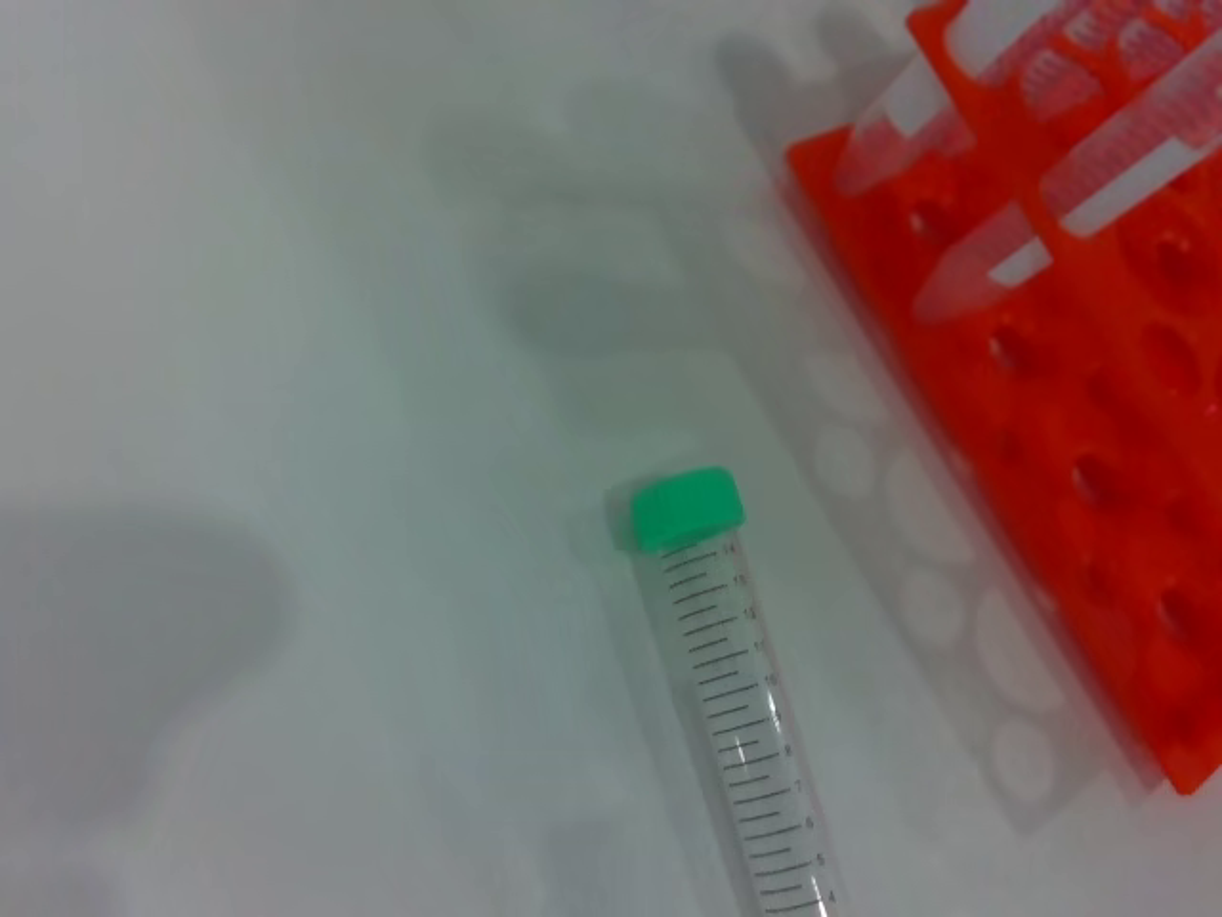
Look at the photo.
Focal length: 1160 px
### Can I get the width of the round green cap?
1.2 cm

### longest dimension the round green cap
2.0 cm

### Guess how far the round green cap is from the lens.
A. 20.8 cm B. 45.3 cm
A

